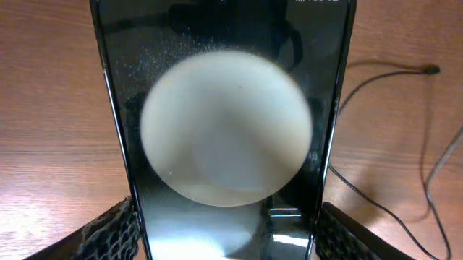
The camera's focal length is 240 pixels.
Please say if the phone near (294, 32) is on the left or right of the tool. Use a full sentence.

To bring the tool in line with the phone, nudge it right.

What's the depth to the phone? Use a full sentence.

Relative to the camera, the phone sits at a depth of 7.0cm.

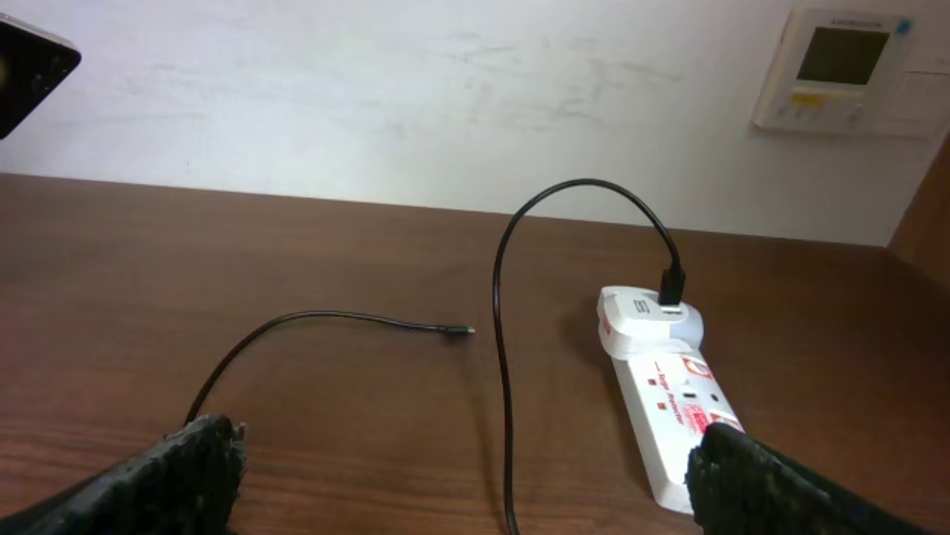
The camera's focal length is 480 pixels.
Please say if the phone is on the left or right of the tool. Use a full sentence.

To bring the tool in line with the phone, nudge it left.

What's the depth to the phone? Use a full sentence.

Relative to the camera, the phone sits at a depth of 22.5cm.

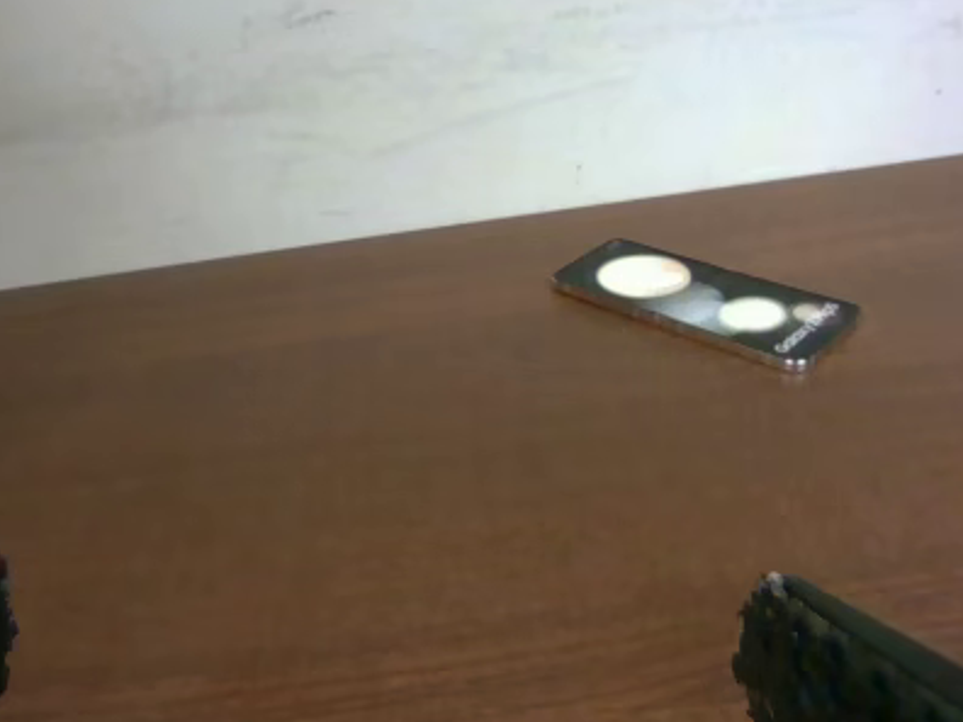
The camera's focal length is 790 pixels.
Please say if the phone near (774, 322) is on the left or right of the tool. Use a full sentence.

To bring the tool in line with the phone, nudge it right.

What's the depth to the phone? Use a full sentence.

Relative to the camera, the phone sits at a depth of 42.9cm.

